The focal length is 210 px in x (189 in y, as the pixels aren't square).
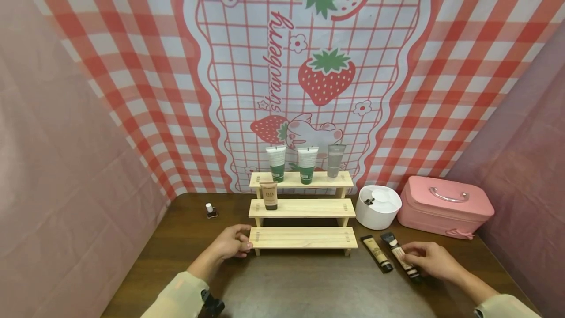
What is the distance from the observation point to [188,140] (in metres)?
0.62

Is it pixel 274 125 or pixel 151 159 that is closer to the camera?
pixel 274 125

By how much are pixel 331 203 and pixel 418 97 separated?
1.260 ft

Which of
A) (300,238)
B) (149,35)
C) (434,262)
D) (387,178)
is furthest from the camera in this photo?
(387,178)

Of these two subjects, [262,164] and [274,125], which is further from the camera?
[262,164]

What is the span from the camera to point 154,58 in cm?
44.7

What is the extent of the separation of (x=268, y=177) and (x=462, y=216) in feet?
1.81

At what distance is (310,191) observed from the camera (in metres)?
0.79

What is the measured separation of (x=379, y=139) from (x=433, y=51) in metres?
0.25

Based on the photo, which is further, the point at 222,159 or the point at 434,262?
the point at 222,159

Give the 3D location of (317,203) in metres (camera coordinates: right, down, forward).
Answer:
(0.102, 0.144, 0.621)

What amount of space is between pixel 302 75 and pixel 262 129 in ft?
0.62

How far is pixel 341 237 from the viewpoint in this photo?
0.59 m

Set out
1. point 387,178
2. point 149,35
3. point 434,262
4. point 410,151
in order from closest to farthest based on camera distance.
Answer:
1. point 149,35
2. point 434,262
3. point 410,151
4. point 387,178

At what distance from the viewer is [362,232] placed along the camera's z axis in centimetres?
65.2

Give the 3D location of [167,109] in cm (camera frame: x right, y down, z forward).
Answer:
(-29.6, -14.0, 54.9)

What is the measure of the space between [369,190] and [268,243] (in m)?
0.35

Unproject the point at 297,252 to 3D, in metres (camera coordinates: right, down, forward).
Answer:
(0.044, 0.295, 0.603)

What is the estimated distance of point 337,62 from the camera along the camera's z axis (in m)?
0.44

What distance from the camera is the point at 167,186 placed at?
2.363 ft

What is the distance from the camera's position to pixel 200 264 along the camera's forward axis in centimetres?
45.1

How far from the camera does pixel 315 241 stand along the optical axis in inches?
22.94

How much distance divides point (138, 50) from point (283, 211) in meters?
0.54
